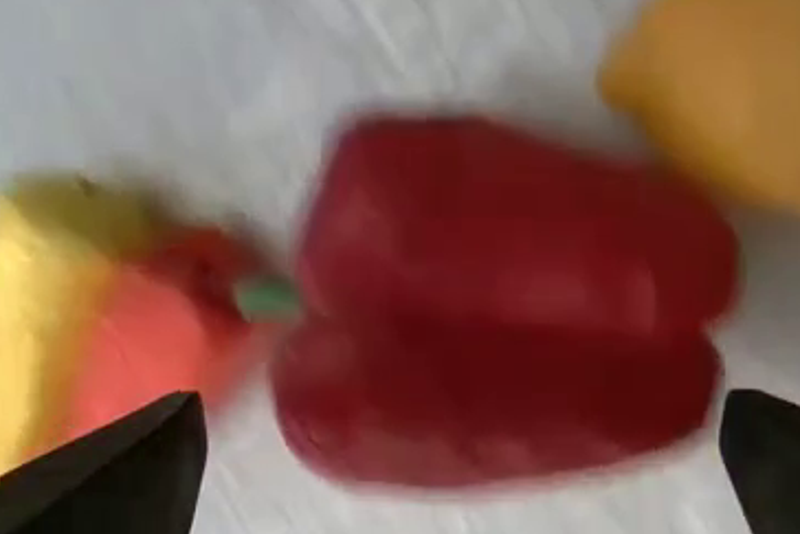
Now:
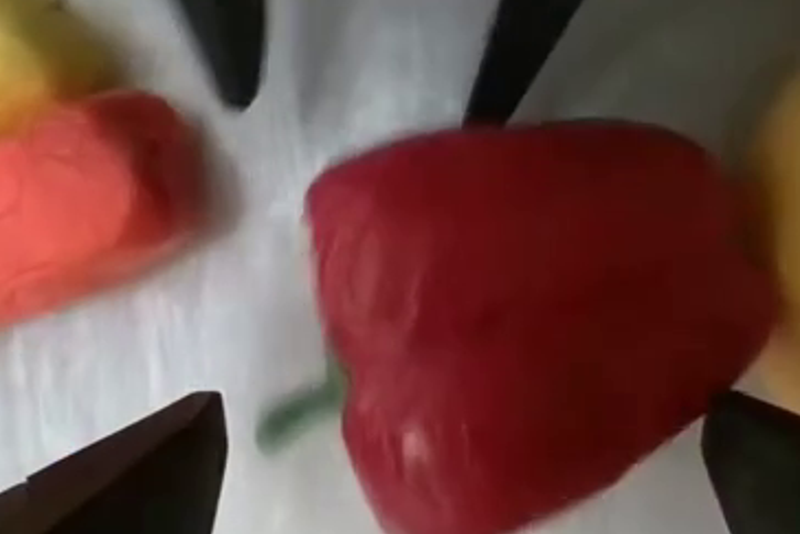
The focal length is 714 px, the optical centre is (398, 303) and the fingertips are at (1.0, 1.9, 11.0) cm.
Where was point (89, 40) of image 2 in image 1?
[126, 205]
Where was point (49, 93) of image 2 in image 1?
[115, 267]
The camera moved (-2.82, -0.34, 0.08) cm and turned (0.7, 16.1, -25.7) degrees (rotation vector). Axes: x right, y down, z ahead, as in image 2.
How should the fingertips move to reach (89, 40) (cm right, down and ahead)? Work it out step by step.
Match in image 1: (126, 205)
Lens distortion: small
Without the rotation = (126, 205) rotated by (-0.7, -16.1, 25.7) degrees = (-46, 26)
Shift in x = -46 - 89 = -135 px
Pixels from centre = -46 - 398 = -444 px
Depth = (focal length * move right - pixels from centre * move ahead) / shift = (714 * (-2.82) - (-444) * 0.08) / (-135) = (-2013.48 - (-35.52)) / (-135) = -1977.96 / (-135) = 14.7 cm
Right of the camera = (x - centre x) * depth / focal length = (89 - 398) * 14.7 / 714 = -6.4 cm
Down from the camera = (y - centre y) * depth / focal length = (40 - 303) * 14.7 / 714 = -5.4 cm
Offset = (right, down, depth) - fingertips = (-6.4, -5.4, 14.7) - (1.0, 1.9, 11.0) = (-7.4, -7.3, 3.7) cm
Between the fingers? no
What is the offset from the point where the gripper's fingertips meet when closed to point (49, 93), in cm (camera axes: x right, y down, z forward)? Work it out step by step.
Match in image 1: (115, 267)
Lens distortion: small
Without the rotation = (115, 267) rotated by (-0.7, -16.1, 25.7) degrees = (-93, 82)
Shift in x = -93 - 49 = -142 px
Pixels from centre = -93 - 398 = -491 px
Depth = (focal length * move right - pixels from centre * move ahead) / shift = (714 * (-2.82) - (-491) * 0.08) / (-142) = (-2013.48 - (-39.28)) / (-142) = -1974.2 / (-142) = 13.9 cm
Right of the camera = (x - centre x) * depth / focal length = (49 - 398) * 13.9 / 714 = -6.8 cm
Down from the camera = (y - centre y) * depth / focal length = (93 - 303) * 13.9 / 714 = -4.1 cm
Offset = (right, down, depth) - fingertips = (-6.8, -4.1, 13.9) - (1.0, 1.9, 11.0) = (-7.8, -6.0, 2.9) cm
Between the fingers? no
